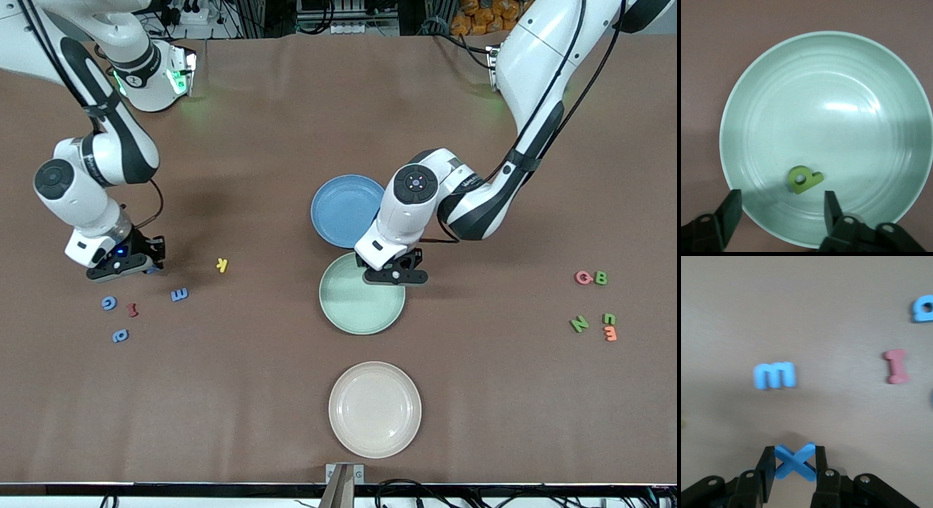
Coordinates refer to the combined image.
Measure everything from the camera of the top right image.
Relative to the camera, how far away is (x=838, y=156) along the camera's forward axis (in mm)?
206

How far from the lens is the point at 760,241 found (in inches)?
8.07

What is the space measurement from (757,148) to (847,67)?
11.7cm

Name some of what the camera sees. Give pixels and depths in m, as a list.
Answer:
- mint green plate (836, 94): 0.203 m
- small green letter (804, 180): 0.199 m

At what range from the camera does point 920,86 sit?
0.193 metres

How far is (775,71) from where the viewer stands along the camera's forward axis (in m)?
0.185

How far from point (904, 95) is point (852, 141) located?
67mm

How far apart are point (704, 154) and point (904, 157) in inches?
7.85

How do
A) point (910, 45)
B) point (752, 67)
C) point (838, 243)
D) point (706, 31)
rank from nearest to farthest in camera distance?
point (838, 243) → point (752, 67) → point (706, 31) → point (910, 45)

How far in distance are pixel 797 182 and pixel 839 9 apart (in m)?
0.177

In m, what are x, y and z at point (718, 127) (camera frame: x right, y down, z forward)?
(-0.087, 0.001, 0.195)

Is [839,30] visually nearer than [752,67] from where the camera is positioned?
No

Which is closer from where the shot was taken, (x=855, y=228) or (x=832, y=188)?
(x=855, y=228)

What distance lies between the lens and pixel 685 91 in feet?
0.621

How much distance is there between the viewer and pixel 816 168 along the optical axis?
0.666 ft

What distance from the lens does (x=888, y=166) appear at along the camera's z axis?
212mm

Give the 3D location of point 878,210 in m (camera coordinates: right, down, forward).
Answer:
(0.071, 0.085, 0.205)

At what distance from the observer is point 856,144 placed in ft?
0.683
